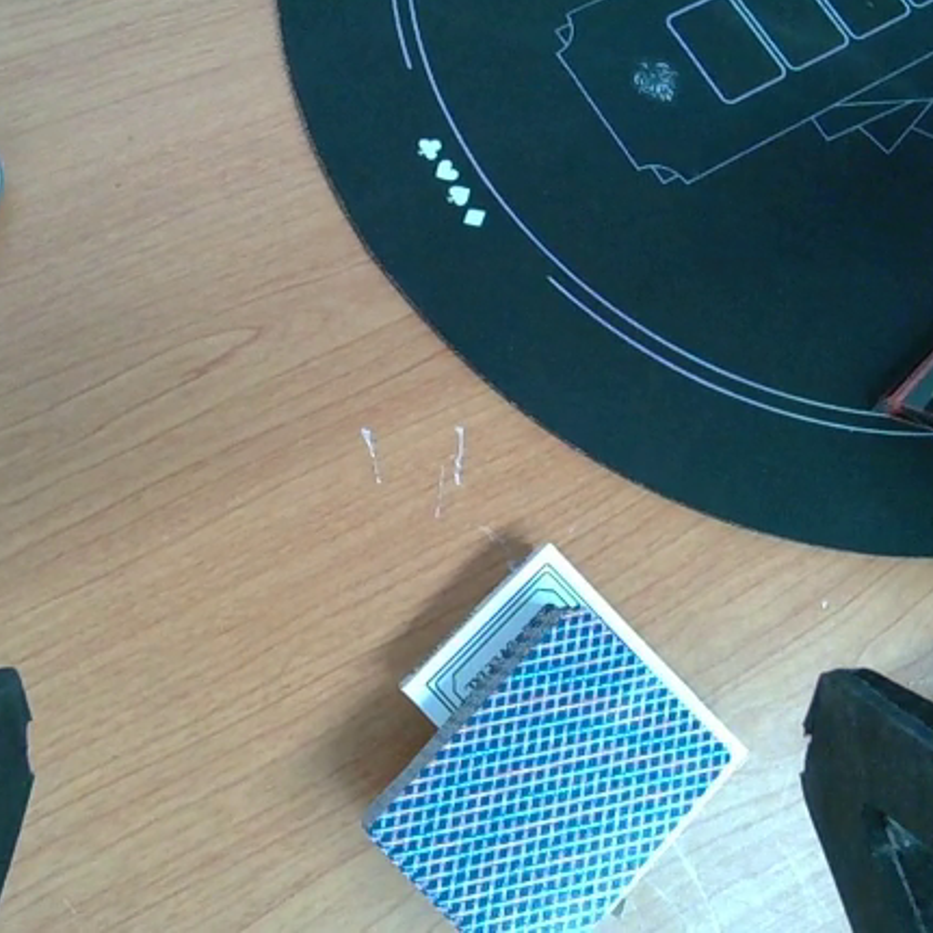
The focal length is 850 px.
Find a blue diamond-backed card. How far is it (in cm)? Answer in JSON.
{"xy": [533, 812], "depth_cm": 23.4}
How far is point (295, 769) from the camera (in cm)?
26.2
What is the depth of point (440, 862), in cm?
22.9
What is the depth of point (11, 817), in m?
0.093
